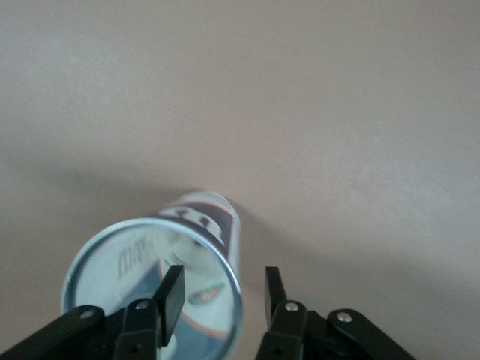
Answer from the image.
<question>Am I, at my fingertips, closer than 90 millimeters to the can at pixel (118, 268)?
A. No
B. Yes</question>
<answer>B</answer>
